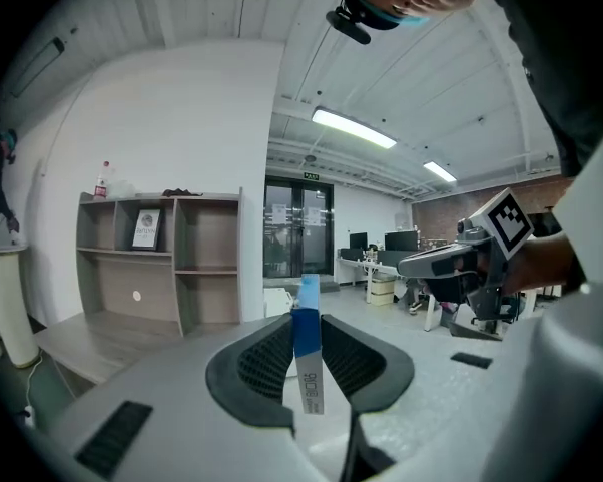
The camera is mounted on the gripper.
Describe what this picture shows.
A black two-fingered gripper holds a narrow blue and white object in a white-walled room with a wooden shelf unit on the left and desks with monitors in the background.

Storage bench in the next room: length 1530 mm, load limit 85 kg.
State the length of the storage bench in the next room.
1530 mm

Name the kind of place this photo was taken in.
An office or workshop space.

Which one is more in the foreground, the point at (x=356, y=132) or the point at (x=413, y=176)?
The point at (x=356, y=132) is nearer the lens.

How much distance separates the camera from the box near (x=308, y=338)?
It's about 0.3 ft away.

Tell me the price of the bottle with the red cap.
Can't tell from the photo.

